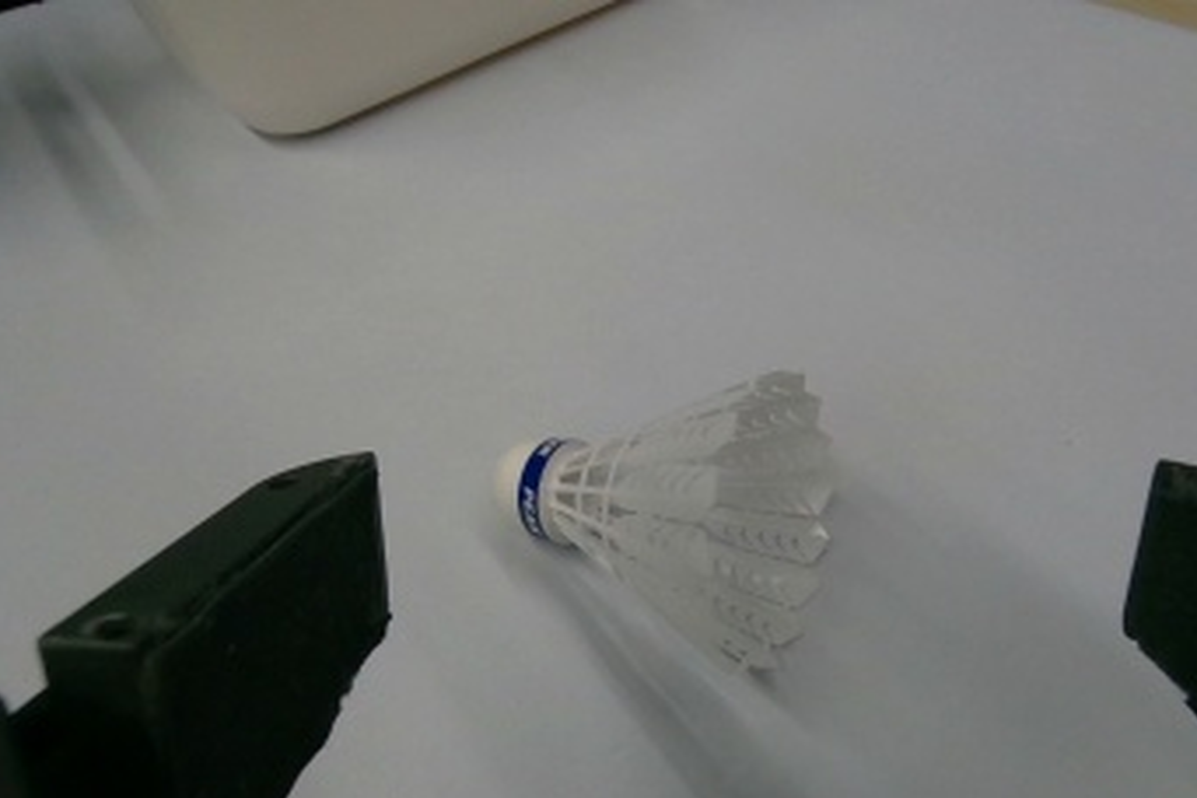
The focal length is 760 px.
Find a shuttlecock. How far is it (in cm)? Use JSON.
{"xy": [680, 509], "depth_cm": 15.3}
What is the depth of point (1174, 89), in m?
0.301
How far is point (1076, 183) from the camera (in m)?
0.267
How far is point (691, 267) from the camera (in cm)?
25.7
